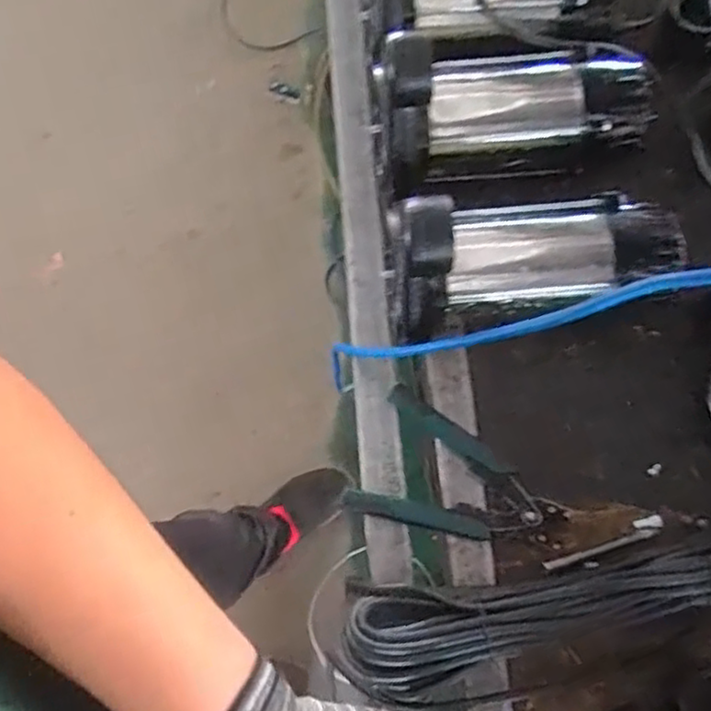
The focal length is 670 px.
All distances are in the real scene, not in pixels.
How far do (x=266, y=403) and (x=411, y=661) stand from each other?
917 millimetres

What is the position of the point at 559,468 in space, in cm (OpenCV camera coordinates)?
(17.7, 9.8, 57.8)

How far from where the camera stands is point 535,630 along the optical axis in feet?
1.600

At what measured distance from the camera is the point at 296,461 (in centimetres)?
133.4

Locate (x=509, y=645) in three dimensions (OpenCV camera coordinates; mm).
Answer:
(112, 211, 487)

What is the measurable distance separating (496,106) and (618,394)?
27.6 centimetres

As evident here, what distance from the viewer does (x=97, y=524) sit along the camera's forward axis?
11.32 inches

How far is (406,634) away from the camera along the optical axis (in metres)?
0.488

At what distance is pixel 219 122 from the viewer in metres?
1.678

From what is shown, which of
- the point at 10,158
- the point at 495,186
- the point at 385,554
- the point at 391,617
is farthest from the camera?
the point at 10,158

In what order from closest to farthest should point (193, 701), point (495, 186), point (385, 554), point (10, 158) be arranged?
point (193, 701), point (385, 554), point (495, 186), point (10, 158)

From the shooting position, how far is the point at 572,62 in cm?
58.4

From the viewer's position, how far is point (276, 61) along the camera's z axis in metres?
1.570

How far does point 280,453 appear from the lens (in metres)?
1.336

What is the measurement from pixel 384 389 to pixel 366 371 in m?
0.022

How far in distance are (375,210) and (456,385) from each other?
0.182 m

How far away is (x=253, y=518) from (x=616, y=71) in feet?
2.969

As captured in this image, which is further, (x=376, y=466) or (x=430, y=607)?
(x=376, y=466)

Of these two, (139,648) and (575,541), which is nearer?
(139,648)

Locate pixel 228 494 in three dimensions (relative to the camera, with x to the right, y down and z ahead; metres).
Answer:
(-0.250, 0.274, 1.314)

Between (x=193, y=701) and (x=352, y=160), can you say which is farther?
(x=352, y=160)

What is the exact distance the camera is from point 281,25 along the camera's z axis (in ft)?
5.634

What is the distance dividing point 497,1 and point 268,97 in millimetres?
1083
